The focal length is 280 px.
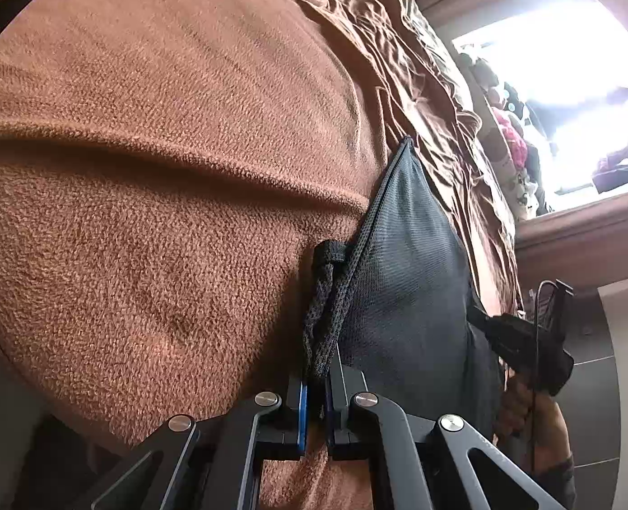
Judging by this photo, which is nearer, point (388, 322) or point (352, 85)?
point (388, 322)

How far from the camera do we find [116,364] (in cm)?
6.0

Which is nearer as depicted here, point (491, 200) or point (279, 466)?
point (279, 466)

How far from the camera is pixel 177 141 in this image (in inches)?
3.60

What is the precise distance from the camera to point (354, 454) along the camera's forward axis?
0.200 feet

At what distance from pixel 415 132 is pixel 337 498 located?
386mm

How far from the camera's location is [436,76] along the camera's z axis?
68.8 cm

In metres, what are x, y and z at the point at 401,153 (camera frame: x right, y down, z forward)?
(0.081, -0.095, 0.238)

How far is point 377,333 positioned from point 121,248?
0.418 feet

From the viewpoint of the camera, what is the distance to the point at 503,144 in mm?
1253

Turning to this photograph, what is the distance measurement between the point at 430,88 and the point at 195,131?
24.39 inches

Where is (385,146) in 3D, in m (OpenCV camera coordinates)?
(0.064, -0.100, 0.233)

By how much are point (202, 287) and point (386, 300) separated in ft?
0.345

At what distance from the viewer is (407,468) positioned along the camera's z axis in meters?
0.045

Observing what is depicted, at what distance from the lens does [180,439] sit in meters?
0.054

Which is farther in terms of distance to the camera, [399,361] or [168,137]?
[399,361]

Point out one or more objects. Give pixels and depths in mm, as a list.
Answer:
- brown bed cover (151,140): 74 mm

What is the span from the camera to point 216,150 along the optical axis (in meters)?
0.105
